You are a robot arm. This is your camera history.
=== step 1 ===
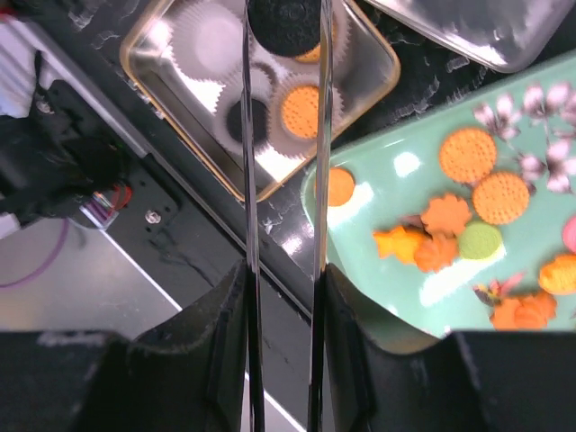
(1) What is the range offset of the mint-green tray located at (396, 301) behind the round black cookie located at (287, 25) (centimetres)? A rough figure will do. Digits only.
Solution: 20
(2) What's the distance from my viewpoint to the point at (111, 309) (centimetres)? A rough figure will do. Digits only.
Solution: 49
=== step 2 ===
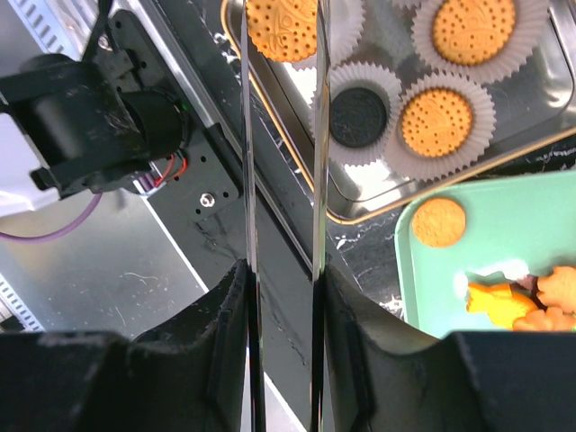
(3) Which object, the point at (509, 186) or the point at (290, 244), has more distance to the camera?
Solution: point at (290, 244)
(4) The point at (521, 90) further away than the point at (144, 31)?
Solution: nope
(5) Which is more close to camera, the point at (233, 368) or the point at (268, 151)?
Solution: point at (233, 368)
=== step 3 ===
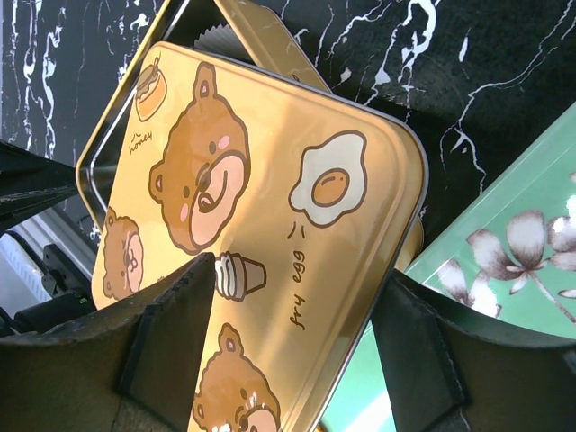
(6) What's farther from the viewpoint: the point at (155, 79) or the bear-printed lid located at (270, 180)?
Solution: point at (155, 79)
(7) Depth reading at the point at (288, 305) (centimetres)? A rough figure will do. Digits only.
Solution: 13
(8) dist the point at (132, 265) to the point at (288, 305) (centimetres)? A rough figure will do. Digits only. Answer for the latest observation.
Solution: 12
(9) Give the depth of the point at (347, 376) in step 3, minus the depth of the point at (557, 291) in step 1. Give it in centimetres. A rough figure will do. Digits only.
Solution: -10
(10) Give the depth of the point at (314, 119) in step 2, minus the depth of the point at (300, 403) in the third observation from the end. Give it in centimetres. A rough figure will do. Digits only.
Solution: -17
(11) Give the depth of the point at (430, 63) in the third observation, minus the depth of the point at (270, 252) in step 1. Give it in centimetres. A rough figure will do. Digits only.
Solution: -24
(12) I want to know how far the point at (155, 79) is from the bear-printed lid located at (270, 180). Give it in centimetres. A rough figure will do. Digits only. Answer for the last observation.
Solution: 11
